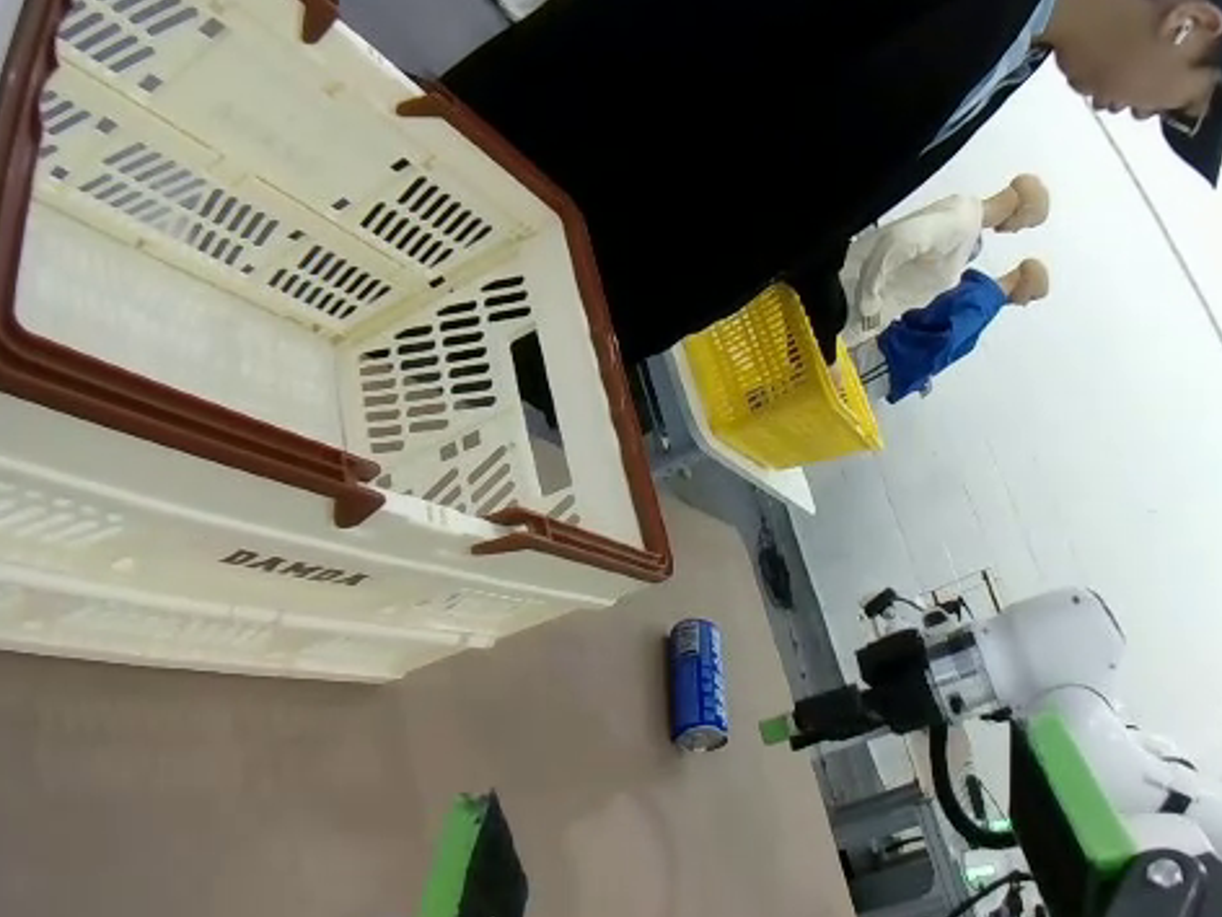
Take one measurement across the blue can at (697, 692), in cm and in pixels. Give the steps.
Physical size: about 13.3 cm
Edge pixels: (692, 619), (701, 749)
Size in the image = sqrt((701 - 692)^2 + (749 - 619)^2) = 130 px
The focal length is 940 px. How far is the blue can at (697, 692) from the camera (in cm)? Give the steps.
Distance from the camera = focal length * physical size / size in the image = 940 * 13.3 / 130 = 96.2 cm
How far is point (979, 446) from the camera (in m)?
4.517
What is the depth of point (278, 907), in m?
0.400
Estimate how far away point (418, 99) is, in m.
0.437
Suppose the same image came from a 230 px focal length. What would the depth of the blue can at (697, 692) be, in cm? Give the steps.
Distance from the camera = focal length * physical size / size in the image = 230 * 13.3 / 130 = 23.5 cm
